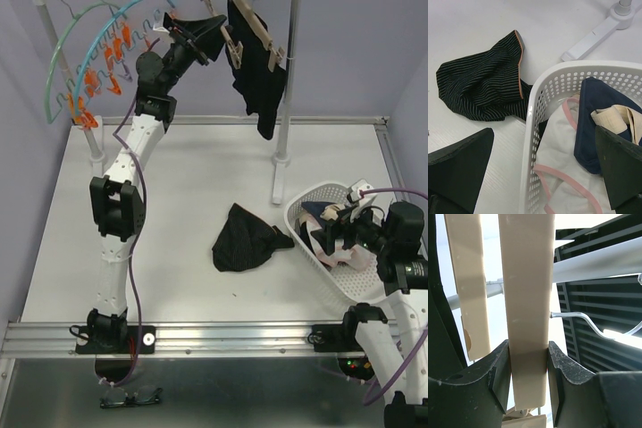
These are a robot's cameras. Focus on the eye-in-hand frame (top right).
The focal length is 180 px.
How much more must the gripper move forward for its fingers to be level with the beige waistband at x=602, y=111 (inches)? 2.8 in
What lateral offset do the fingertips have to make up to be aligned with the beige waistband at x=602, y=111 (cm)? right by 7.9 cm
